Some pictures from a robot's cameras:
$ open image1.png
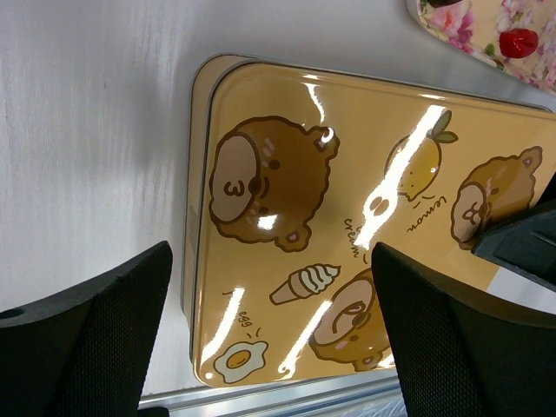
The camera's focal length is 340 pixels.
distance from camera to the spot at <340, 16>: 19 cm
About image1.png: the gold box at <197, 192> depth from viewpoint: 15 cm
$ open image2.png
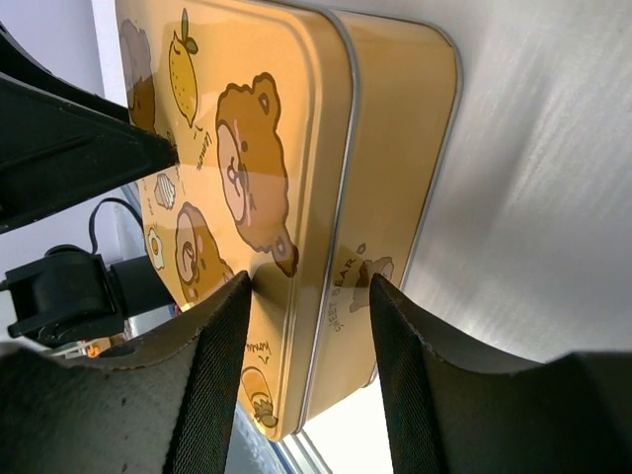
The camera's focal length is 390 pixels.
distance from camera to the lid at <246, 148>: 13 cm
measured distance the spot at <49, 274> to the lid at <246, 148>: 33 cm
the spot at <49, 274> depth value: 36 cm
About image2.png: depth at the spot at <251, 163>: 13 cm
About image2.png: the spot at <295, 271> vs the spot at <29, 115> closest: the spot at <295, 271>
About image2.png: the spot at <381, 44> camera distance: 10 cm
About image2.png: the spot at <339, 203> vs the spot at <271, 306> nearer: the spot at <339, 203>
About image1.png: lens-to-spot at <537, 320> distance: 7 cm
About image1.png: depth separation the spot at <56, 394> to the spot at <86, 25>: 8 cm
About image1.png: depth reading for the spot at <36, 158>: 16 cm
